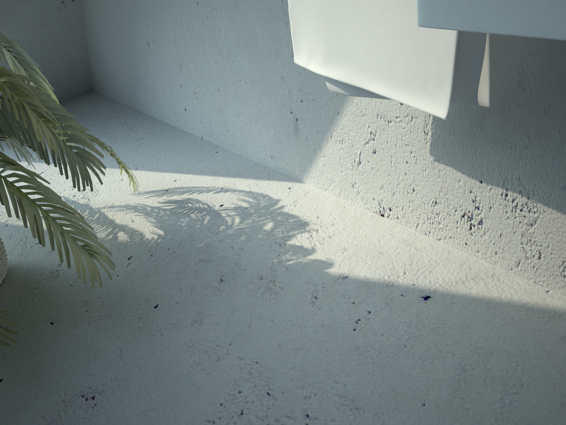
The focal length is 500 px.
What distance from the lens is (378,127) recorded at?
1.31 m

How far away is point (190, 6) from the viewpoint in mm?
1739

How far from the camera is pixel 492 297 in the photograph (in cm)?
115

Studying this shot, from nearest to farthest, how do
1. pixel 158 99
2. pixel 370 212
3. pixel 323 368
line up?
pixel 323 368 < pixel 370 212 < pixel 158 99

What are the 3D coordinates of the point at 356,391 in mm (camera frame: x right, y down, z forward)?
(146, 355, 1005)

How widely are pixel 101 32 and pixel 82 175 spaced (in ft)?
4.78

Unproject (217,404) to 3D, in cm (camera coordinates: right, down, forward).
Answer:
(-13, 39, 103)

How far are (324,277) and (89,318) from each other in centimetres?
62

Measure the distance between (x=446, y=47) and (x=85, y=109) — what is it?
94.3 inches

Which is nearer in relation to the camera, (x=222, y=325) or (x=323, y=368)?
(x=323, y=368)

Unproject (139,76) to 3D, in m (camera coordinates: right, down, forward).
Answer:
(-0.68, -0.64, 2.38)

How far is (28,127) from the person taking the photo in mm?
1209

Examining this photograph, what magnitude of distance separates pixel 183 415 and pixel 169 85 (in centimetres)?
152

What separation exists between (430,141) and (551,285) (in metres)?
0.42

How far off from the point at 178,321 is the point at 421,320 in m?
0.58

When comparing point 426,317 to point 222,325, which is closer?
point 426,317

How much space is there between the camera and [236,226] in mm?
1563

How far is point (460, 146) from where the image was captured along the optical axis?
1143 millimetres

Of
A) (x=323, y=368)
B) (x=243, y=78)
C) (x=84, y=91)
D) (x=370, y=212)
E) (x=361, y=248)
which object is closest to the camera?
(x=323, y=368)

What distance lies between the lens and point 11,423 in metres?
1.08

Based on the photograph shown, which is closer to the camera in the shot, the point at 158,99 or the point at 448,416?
the point at 448,416

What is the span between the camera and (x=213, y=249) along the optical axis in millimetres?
1482

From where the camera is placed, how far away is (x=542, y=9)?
0.49 m
